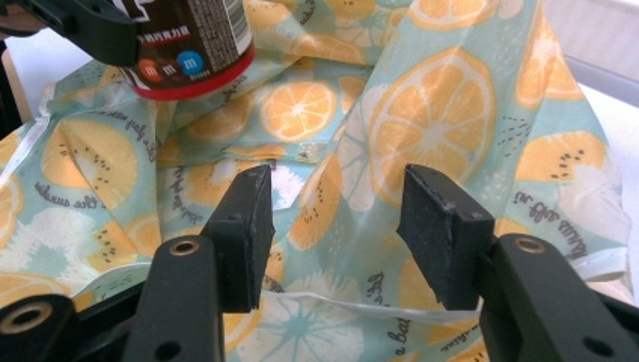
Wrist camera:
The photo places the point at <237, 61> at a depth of 6 inches.
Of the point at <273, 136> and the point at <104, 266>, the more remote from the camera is the point at <273, 136>.
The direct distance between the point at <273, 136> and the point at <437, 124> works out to 4 inches.
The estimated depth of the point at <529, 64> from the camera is 4 inches.
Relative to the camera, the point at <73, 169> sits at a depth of 6 inches.
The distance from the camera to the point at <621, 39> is 6 inches.
